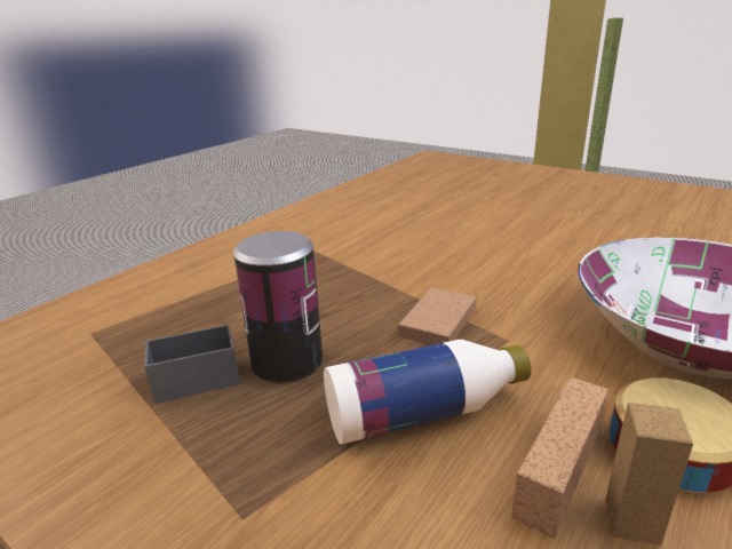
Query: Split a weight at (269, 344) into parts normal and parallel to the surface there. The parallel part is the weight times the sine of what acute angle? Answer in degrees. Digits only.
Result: 90
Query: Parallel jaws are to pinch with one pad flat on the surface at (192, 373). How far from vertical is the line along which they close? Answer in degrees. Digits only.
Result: 90
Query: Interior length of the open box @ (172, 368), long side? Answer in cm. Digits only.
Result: 6.8
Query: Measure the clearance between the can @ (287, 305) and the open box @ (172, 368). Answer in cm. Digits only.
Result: 1.2
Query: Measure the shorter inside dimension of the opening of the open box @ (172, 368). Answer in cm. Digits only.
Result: 3.8
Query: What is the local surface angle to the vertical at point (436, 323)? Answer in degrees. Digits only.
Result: 90
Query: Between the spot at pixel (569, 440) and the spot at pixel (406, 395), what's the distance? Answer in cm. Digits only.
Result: 11.1
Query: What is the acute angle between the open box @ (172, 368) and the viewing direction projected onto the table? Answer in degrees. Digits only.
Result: 72
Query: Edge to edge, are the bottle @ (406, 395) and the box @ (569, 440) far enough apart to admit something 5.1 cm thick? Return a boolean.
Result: False
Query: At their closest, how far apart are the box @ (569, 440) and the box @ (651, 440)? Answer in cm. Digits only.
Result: 1.8
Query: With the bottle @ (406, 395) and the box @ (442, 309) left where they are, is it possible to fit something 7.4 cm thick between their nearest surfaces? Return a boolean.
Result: False
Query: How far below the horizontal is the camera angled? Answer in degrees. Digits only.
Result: 26
